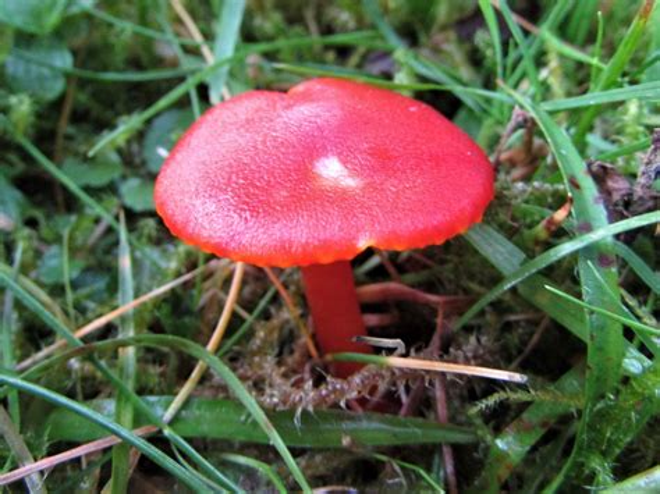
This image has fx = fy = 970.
**If I drew a straight line from the broad green leaf at (34, 67) to the dry grass blade at (113, 316), how long would it be in cm? Digits only.**
4.1

**What's the range from the camera to the green grass blade at (284, 423) in cm? Digits only.**
9.8

**please estimate depth for the red mushroom cap at (320, 176)
In cm, please. Digits only.**
9.2

**Estimate the distance that separates the red mushroom cap at (320, 176) and the mushroom stem at (334, 312). In cm, please. Digits only.**
2.0

**Depth reading at the mushroom stem at (334, 312) in cm? Digits only.**
10.6

**Between the dry grass blade at (113, 316) and the broad green leaf at (34, 67), which is nearer the lens?**
dry grass blade

